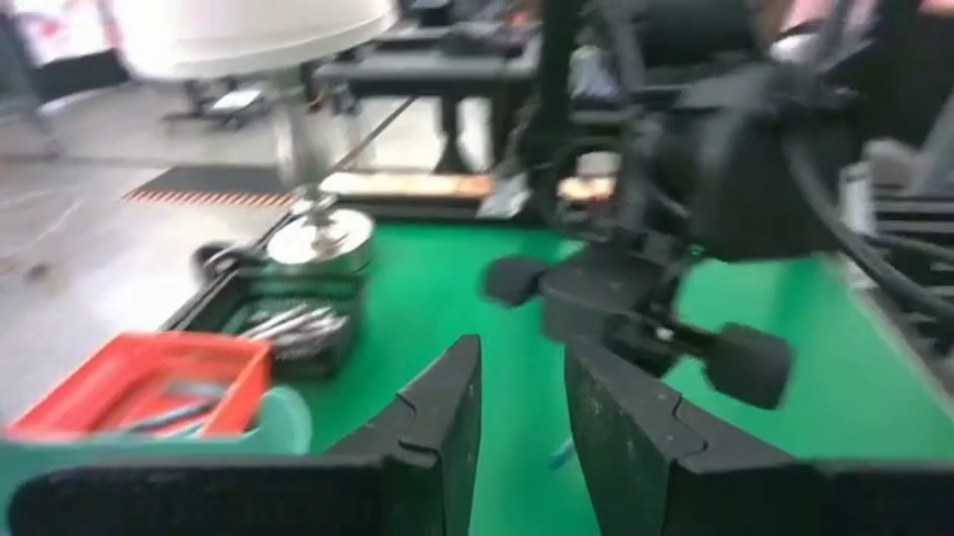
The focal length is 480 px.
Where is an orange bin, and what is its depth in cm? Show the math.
Position in the image: (114, 393)
Edges: (136, 334), (138, 422)
Size in pixels = sqrt((138 - 136)^2 + (422 - 334)^2) = 88 px
True size: about 7.8 cm
Distance from the camera = focal length * true size / size in pixels = 480 * 7.8 / 88 = 42.5 cm
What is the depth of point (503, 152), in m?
0.935
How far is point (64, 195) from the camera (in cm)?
293.4
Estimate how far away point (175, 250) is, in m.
2.349
